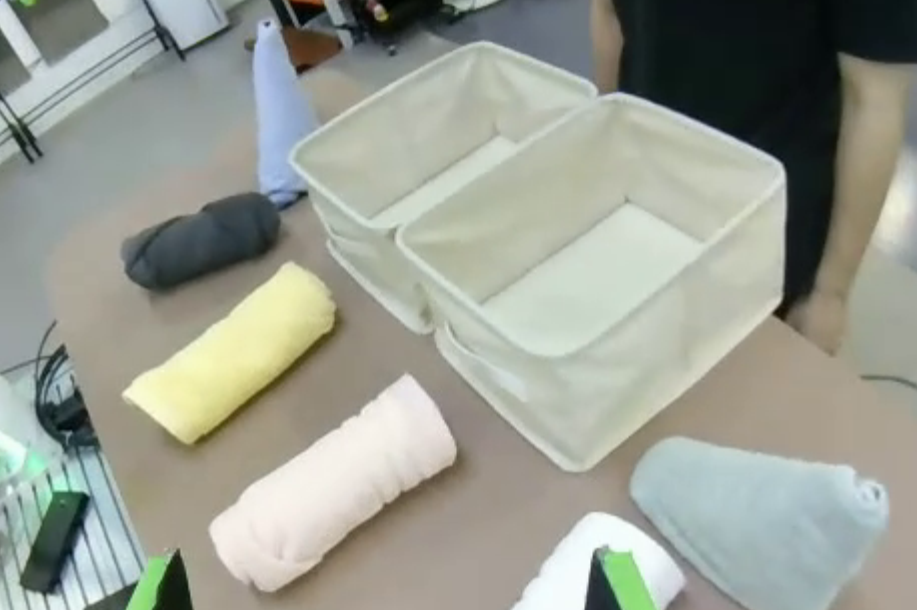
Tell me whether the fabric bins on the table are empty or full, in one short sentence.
Both fabric bins are empty.
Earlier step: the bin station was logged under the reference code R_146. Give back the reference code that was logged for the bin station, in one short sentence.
The bin station was logged under R_146.
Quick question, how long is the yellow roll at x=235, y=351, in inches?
8.6 inches
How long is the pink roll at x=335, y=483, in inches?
8.3 inches
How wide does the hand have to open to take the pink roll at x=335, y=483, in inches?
3.0 inches
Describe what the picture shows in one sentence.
Several rolled cloths in different colours lie around a pair of joined cream fabric bins on a brown table, with a person in a black top standing behind it.
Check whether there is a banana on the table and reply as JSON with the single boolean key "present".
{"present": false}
